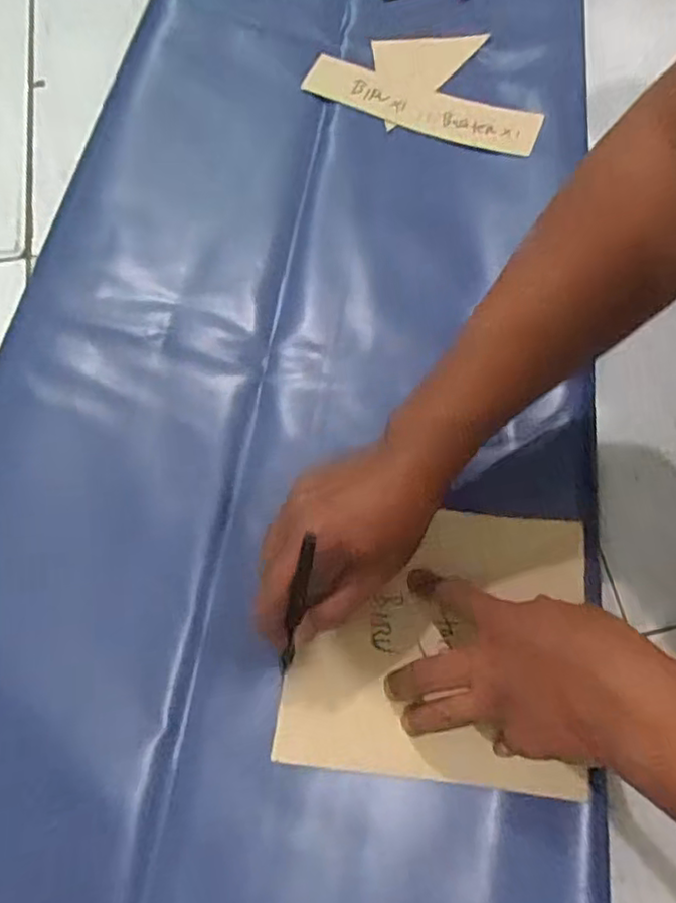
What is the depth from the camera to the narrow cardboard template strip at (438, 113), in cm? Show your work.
Opposite edges: (305, 77), (536, 140)
Actual size parallel to the image plane ≈ 23.7 cm
Size in pixels = √((536 − 305)² + (140 − 77)²) = 239 px
Focal length ≈ 620 px
Distance from the camera = focal length × actual size / size in pixels = 620 × 23.7 / 239 = 61.5 cm
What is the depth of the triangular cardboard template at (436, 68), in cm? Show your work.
Opposite edges: (371, 47), (487, 40)
Actual size parallel to the image plane ≈ 12.1 cm
Size in pixels = √((487 − 371)² + (47 − 40)²) = 116 px
Distance from the camera = focal length × actual size / size in pixels = 620 × 12.1 / 116 = 64.7 cm
